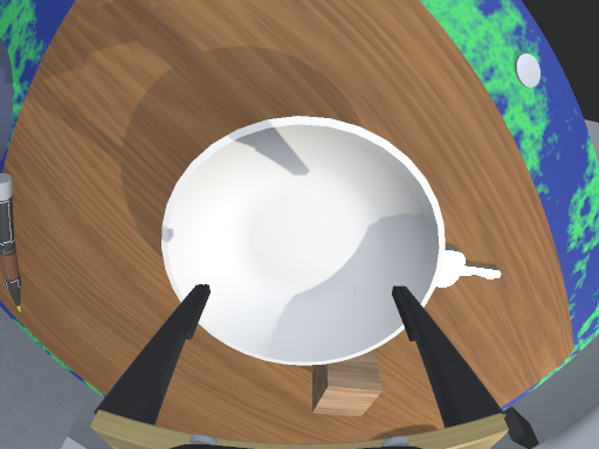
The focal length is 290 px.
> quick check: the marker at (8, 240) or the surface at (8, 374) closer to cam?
the marker at (8, 240)
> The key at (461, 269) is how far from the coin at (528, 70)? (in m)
~0.120 metres
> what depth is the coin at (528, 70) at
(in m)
~0.105 metres
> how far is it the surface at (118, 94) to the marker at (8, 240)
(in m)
~0.160 metres
